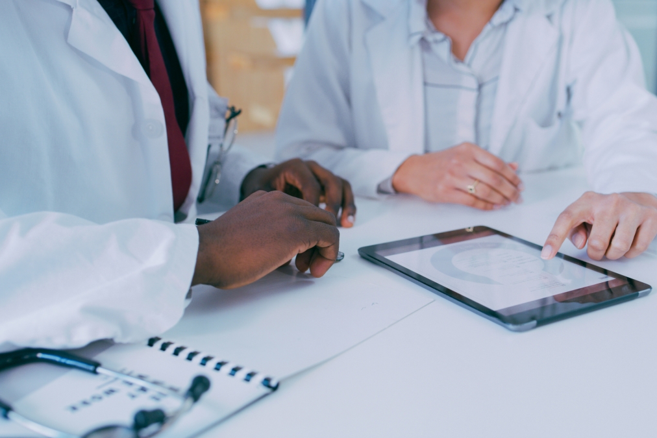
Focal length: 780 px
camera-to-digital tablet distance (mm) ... 672
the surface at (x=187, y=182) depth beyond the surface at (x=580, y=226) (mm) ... 177
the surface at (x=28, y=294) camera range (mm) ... 541
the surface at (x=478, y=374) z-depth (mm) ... 532
